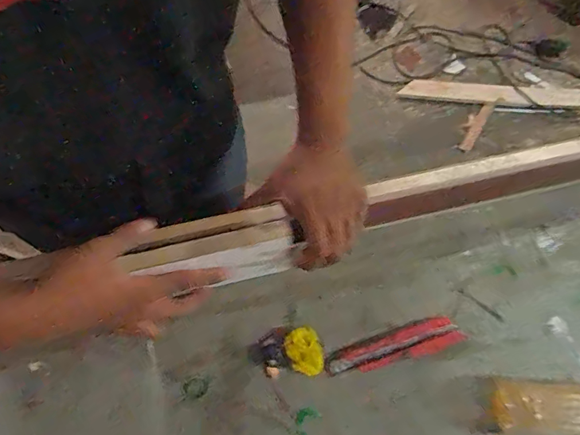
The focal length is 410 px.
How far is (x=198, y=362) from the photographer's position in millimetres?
438

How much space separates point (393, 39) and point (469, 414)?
4.674 feet

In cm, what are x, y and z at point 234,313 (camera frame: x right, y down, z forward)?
(-6.2, 10.5, 44.7)

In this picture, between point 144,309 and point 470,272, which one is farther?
point 470,272

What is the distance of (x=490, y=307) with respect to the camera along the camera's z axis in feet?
1.606

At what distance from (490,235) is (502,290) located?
6.5 cm

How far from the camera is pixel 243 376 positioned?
1.446 feet

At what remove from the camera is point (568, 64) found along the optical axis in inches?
68.06

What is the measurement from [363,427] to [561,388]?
21.3 cm

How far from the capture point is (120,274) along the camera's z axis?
1.239ft

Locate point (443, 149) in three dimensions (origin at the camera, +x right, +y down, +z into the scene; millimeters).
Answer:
(563, -250, 1583)

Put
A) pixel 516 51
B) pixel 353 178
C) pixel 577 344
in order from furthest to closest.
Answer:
pixel 516 51, pixel 577 344, pixel 353 178

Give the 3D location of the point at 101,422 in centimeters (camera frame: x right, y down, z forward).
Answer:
(-20.1, 21.8, 42.2)

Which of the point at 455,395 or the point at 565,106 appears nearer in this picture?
the point at 455,395

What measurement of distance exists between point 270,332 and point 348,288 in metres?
0.101

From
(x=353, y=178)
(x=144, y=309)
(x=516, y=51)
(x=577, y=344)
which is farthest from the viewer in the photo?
(x=516, y=51)

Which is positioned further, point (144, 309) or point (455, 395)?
point (455, 395)

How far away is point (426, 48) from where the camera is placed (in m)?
1.580

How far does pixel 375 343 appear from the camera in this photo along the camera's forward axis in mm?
461

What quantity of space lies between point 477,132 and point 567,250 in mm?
1140

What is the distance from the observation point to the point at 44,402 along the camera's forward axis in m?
0.425

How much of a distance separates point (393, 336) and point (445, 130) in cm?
129.8

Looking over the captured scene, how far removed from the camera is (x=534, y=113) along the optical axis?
5.206ft
